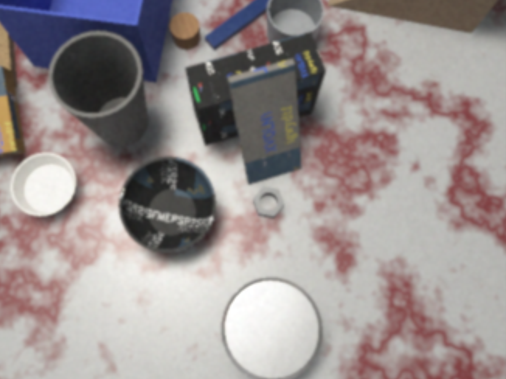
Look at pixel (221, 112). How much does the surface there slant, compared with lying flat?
90°.
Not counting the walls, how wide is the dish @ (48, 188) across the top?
6 cm.
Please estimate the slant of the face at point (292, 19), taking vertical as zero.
89°.
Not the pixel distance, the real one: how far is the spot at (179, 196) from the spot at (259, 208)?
8 cm.
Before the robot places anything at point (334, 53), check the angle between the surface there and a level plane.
0°.
